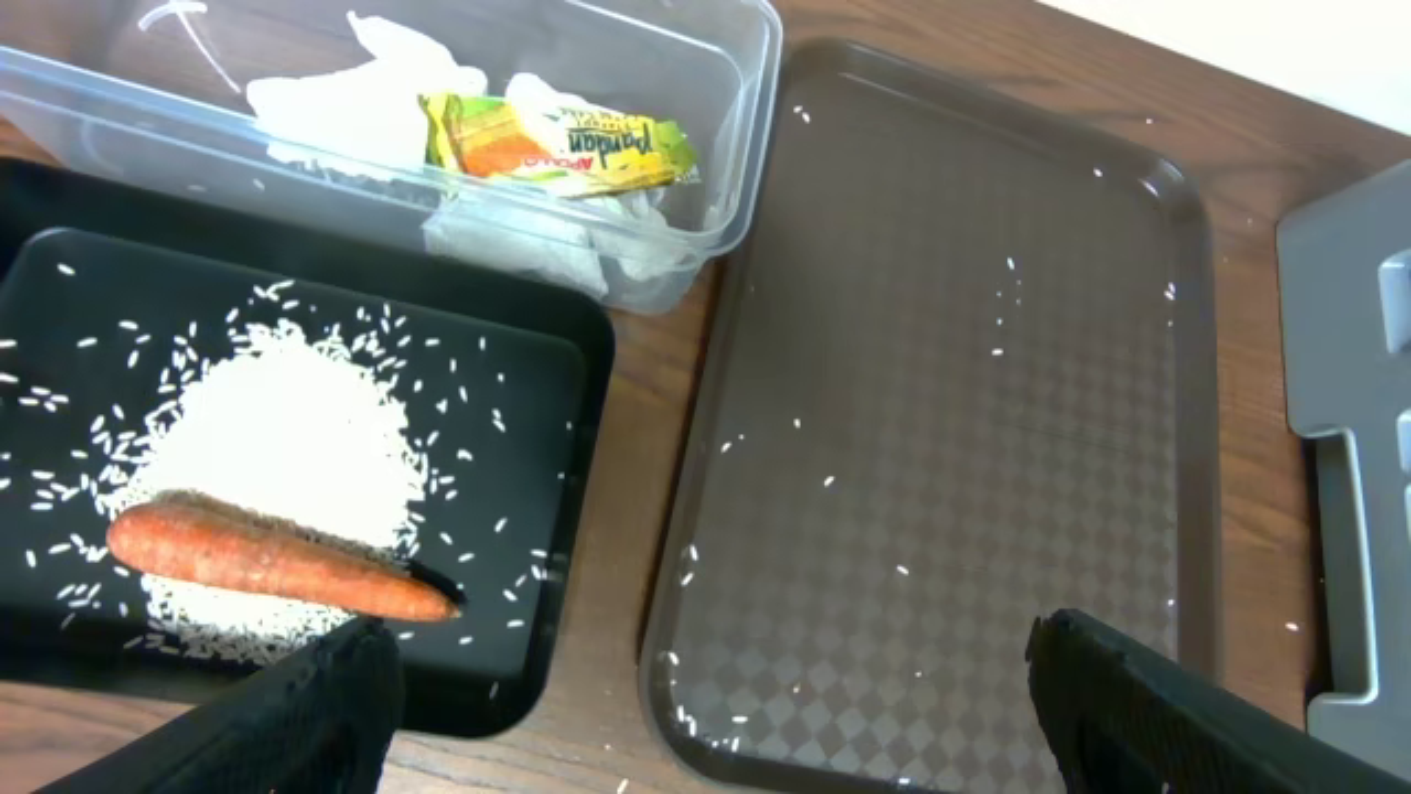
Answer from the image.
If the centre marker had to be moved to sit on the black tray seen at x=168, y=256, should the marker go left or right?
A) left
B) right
A
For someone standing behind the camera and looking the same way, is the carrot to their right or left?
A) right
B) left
B
